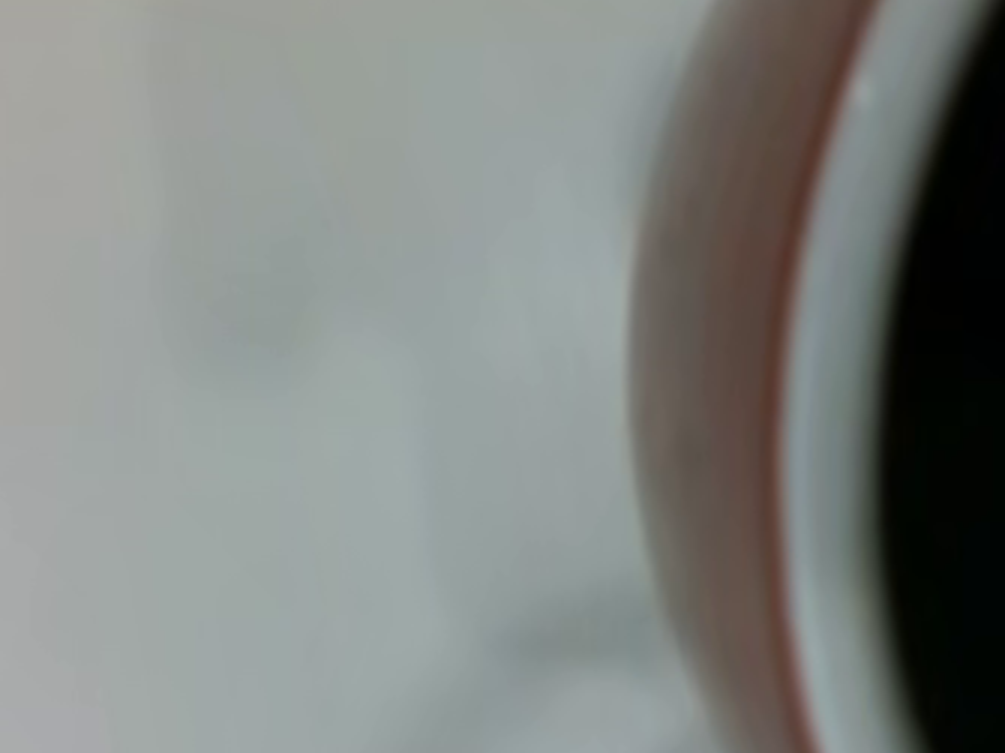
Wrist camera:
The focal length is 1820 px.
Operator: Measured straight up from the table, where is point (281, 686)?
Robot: about 0 millimeters
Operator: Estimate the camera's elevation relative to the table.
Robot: about 169 millimeters
